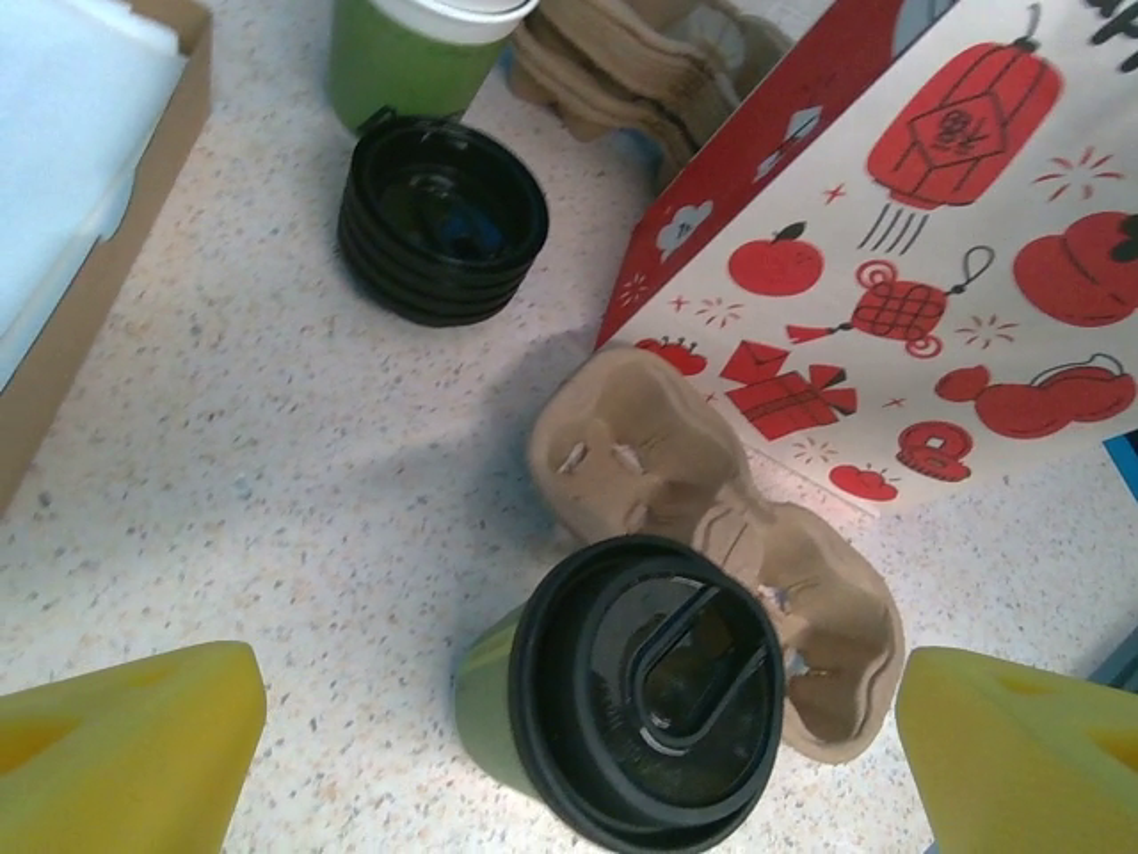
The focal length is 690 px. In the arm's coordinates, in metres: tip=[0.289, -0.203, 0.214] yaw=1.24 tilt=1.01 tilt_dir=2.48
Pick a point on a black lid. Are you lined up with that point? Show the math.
Black lid: at (646, 668)
Where the gripper would land if lowered straight down: (330, 729)
Offset right in the image: about 0.062 m
Offset up in the image: about 0.014 m
Image right, in the arm's axes = (cos(yaw), sin(yaw)) = (cos(1.24), sin(1.24)) = (0.325, 0.946)
Image up, in the arm's axes = (-sin(yaw), cos(yaw)) = (-0.946, 0.325)
Move = offset right * image right + offset up * image up = 0.062 * (0.325, 0.946) + 0.014 * (-0.946, 0.325) = (0.007, 0.063) m
Goal = tip + move = (0.289, -0.203) + (0.007, 0.063) = (0.296, -0.140) m
Length of the move = sqrt(0.007^2 + 0.063^2) = 0.063 m
Lined up (within 0.02 m)? 0.063 >= 0.02, so no
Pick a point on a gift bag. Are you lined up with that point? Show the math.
Gift bag: at (886, 271)
Where the gripper would land if lowered straight down: (330, 729)
Offset right in the image: about 0.166 m
Offset up in the image: about 0.169 m
Image right, in the arm's axes = (cos(yaw), sin(yaw)) = (cos(1.24), sin(1.24)) = (0.325, 0.946)
Image up, in the arm's axes = (-sin(yaw), cos(yaw)) = (-0.946, 0.325)
Move = offset right * image right + offset up * image up = 0.166 * (0.325, 0.946) + 0.169 * (-0.946, 0.325) = (-0.106, 0.212) m
Goal = tip + move = (0.289, -0.203) + (-0.106, 0.212) = (0.183, 0.009) m
Length of the move = sqrt((-0.106)^2 + 0.212^2) = 0.237 m
Lined up (within 0.02 m)? 0.237 >= 0.02, so no
